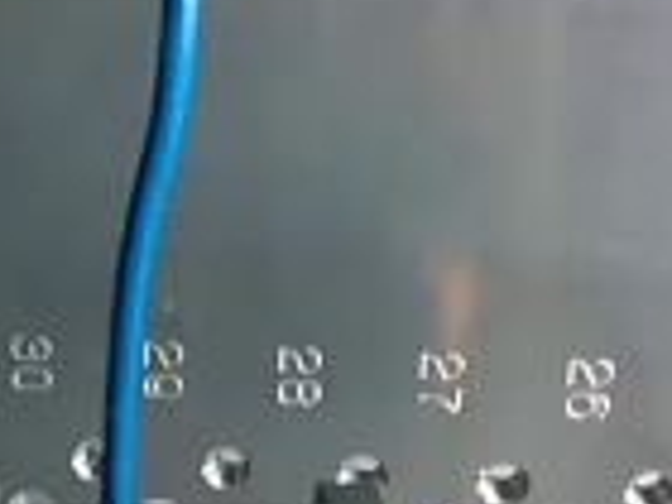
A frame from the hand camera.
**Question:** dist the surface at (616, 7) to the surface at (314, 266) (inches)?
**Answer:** 2.0in.

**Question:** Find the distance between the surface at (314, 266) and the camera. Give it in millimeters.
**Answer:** 206mm.

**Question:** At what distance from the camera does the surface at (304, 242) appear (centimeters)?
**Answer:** 20.5cm.

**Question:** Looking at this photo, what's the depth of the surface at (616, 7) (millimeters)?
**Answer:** 197mm.

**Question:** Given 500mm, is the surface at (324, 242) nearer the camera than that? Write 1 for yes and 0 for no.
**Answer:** 1

